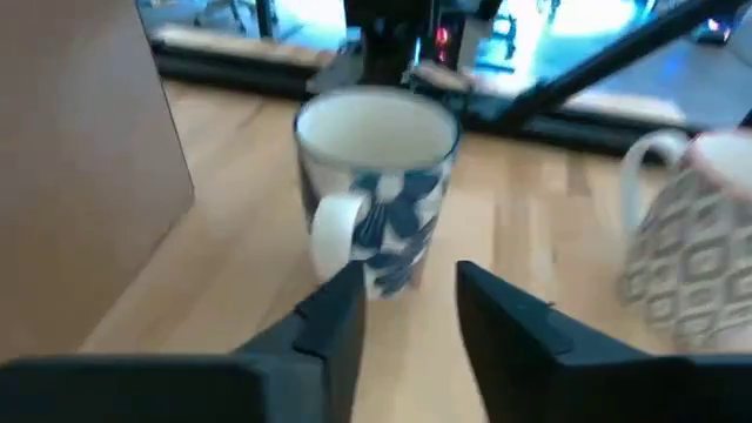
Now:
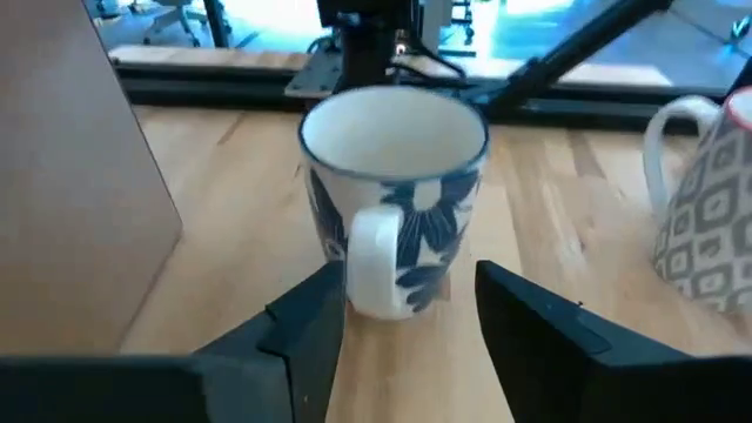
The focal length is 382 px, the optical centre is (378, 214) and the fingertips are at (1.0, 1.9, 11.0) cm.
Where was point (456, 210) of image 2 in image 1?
[420, 203]
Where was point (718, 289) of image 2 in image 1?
[667, 313]
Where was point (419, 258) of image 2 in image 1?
[384, 243]
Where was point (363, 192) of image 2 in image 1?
[338, 173]
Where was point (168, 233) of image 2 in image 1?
[179, 197]
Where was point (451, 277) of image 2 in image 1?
[424, 271]
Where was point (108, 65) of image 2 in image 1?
[148, 49]
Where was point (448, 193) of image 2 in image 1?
[410, 184]
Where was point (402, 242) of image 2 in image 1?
[368, 225]
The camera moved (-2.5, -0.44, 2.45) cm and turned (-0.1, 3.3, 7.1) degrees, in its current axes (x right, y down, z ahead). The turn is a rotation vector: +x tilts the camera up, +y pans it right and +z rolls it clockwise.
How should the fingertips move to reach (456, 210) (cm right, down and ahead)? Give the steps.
Match in image 1: (420, 203)
Lens distortion: small
With the camera's turn undone = (420, 203) rotated by (0.1, -3.3, -7.1) degrees = (396, 199)
Parallax in x = 396 − 456 = -60 px
Pixels from centre = 396 − 378 = 18 px
Depth = (focal length × move right − pixels from centre × move ahead) / parallax = (382 × (-2.5) − 18 × 2.45) / (-60) = (-955 − 44.1) / (-60) = -999.1 / (-60) = 16.7 cm
Right of the camera = (x − centre x) × depth / focal length = (456 − 378) × 16.7 / 382 = 3.4 cm
Down from the camera = (y − centre y) × depth / focal length = (210 − 214) × 16.7 / 382 = -0.2 cm
Offset = (right, down, depth) − fingertips = (3.4, -0.2, 16.7) − (1.0, 1.9, 11.0) = (2.4, -2.1, 5.7) cm
Between the fingers? no
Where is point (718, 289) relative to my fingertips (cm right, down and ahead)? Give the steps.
Match in image 1: (667, 313)
Lens distortion: small
With the camera's turn undone = (667, 313) rotated by (0.1, -3.3, -7.1) degrees = (643, 275)
Parallax in x = 643 − 718 = -75 px
Pixels from centre = 643 − 378 = 265 px
Depth = (focal length × move right − pixels from centre × move ahead) / parallax = (382 × (-2.5) − 265 × 2.45) / (-75) = (-955 − 649.25) / (-75) = -1604.25 / (-75) = 21.4 cm
Right of the camera ≈ 19.3 cm
Down from the camera ≈ 4.2 cm
Offset = (right, down, depth) − fingertips = (19.3, 4.2, 21.4) − (1.0, 1.9, 11.0) = (18.3, 2.3, 10.4) cm
Between the fingers? no
